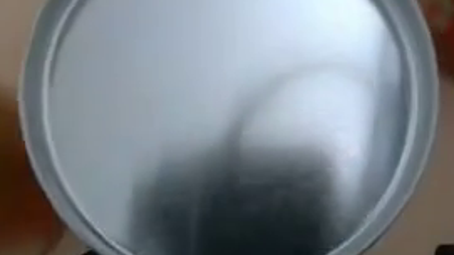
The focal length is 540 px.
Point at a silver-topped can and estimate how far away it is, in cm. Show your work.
Position in the image: (230, 89)
Edges: (48, 3), (415, 187)
Span in the image = sqrt((415 - 48)^2 + (187 - 3)^2) = 411 px
Real span: about 6.9 cm
Distance from the camera = focal length * real span / span in the image = 540 * 6.9 / 411 = 9.1 cm
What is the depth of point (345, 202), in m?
0.09
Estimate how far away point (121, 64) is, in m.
0.09
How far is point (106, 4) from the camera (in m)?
0.09
